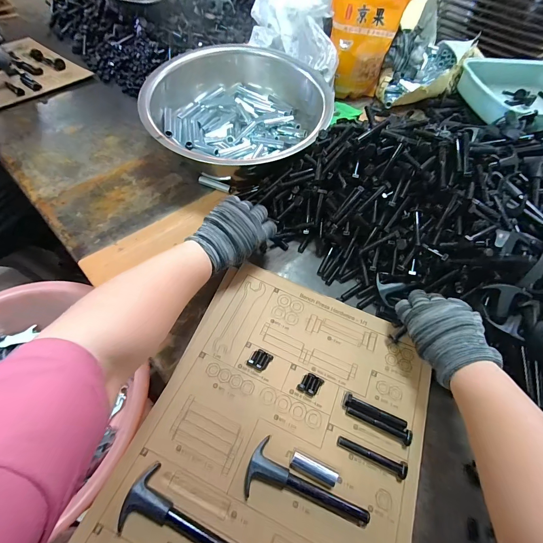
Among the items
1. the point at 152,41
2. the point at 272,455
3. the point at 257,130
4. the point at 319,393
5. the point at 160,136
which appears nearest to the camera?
the point at 272,455

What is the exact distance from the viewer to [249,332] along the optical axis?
1.315ft

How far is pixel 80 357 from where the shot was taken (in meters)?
0.202

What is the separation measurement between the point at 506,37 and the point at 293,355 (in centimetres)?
122.0

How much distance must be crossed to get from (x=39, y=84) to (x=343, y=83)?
2.524 feet

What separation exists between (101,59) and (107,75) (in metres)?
0.073

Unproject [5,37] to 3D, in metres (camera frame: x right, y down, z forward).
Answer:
(-0.790, -0.694, 0.869)

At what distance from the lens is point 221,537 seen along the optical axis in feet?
0.924

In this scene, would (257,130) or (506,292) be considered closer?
(506,292)

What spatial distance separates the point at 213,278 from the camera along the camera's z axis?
0.438 meters

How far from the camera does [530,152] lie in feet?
1.802

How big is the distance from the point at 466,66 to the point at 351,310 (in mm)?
730

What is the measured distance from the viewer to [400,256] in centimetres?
44.6

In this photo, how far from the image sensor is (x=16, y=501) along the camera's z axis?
14.5cm

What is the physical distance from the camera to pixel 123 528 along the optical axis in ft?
0.916

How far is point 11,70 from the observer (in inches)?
29.36

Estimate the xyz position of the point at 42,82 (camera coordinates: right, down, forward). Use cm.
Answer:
(-58.2, -47.9, 74.3)

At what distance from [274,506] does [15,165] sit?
70.8cm

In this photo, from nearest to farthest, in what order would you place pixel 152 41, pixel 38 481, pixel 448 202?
pixel 38 481
pixel 448 202
pixel 152 41

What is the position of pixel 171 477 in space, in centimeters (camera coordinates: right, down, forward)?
(-10.4, 21.4, 30.5)

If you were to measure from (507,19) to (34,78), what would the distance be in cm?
136.1

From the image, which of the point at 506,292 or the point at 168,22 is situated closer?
the point at 506,292

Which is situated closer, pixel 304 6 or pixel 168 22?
pixel 304 6
